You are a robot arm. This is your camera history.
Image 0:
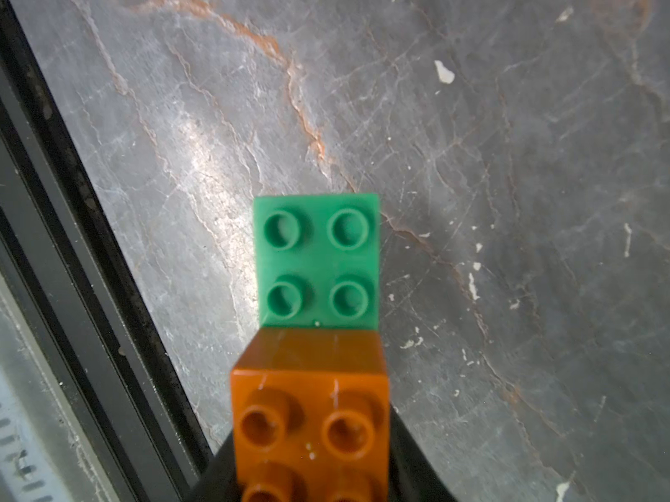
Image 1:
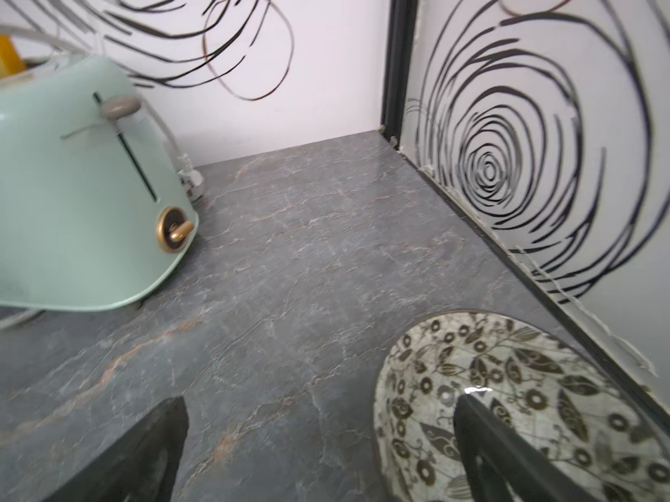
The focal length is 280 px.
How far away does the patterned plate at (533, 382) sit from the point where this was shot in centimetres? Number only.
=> 15.6
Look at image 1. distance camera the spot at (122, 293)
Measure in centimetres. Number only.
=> 21.5
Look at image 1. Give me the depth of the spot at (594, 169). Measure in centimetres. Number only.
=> 22.7
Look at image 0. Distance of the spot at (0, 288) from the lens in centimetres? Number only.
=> 15.0
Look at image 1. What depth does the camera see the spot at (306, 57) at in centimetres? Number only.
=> 41.0
